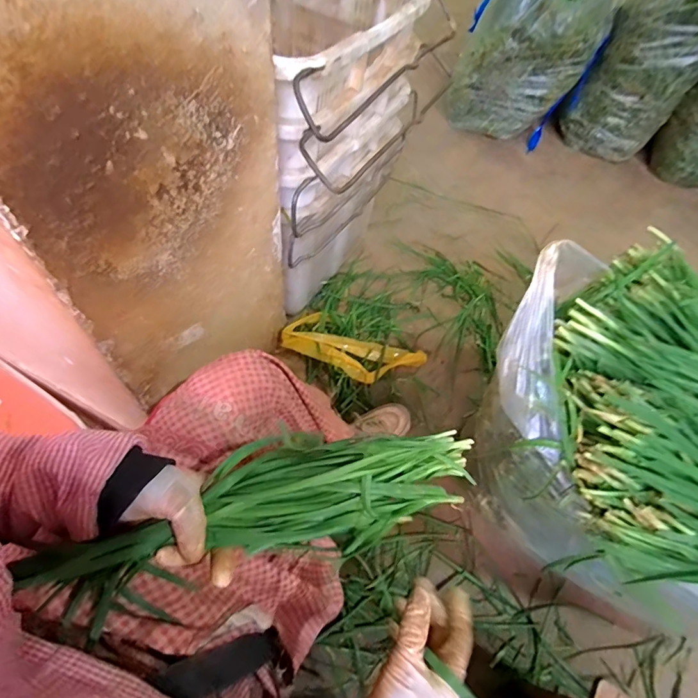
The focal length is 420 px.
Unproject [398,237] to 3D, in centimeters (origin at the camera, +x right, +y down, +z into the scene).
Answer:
(14.3, -32.2, 121.2)

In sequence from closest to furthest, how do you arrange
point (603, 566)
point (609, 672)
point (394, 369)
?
1. point (603, 566)
2. point (609, 672)
3. point (394, 369)

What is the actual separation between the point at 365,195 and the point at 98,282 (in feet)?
2.251

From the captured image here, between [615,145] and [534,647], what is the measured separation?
145.6 cm

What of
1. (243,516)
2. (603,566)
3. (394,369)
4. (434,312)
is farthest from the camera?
(434,312)

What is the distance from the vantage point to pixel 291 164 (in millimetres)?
676

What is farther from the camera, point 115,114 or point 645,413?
point 645,413

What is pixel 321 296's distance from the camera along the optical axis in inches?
41.74

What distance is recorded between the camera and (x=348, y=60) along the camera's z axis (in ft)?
1.970

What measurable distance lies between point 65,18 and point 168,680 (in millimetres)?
487

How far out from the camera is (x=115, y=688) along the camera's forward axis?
26.5cm

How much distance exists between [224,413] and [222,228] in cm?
26.2

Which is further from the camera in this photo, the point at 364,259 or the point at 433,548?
the point at 364,259

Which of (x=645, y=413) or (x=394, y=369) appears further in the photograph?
(x=394, y=369)

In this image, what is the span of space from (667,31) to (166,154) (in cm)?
141.2

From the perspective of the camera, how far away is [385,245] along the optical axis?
1.198 m

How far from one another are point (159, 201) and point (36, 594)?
378mm

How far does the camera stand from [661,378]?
0.445 m

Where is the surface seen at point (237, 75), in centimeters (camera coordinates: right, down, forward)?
(-12.5, -30.7, 47.2)

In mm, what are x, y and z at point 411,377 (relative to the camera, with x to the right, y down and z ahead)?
(144, 66, 970)

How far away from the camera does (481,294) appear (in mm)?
1104

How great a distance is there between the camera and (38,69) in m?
0.287

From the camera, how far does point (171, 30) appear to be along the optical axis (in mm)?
371
